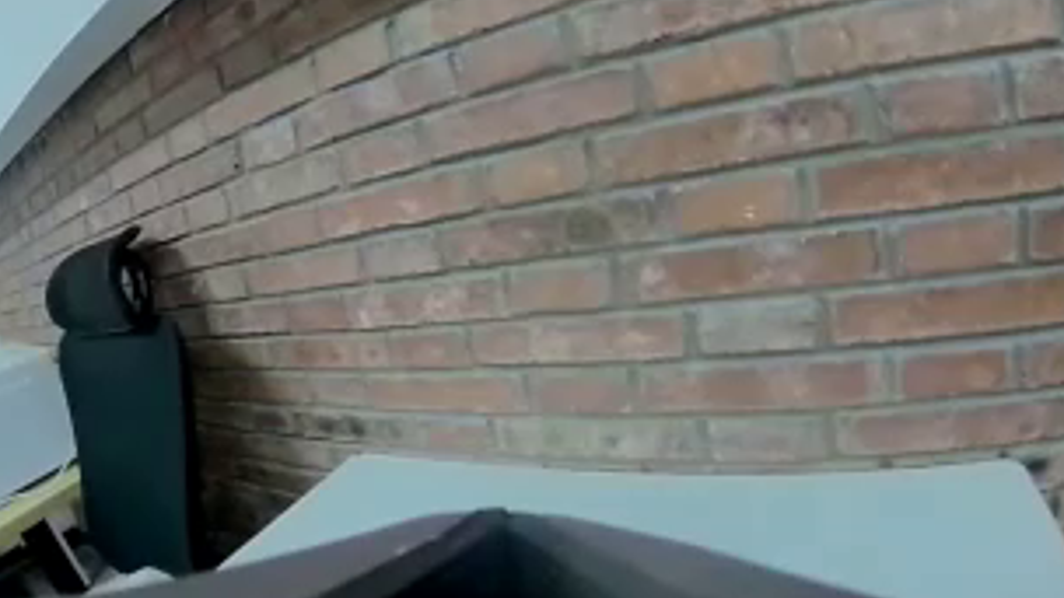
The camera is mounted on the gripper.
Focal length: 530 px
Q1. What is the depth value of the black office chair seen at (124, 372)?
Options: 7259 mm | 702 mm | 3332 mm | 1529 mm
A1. 702 mm

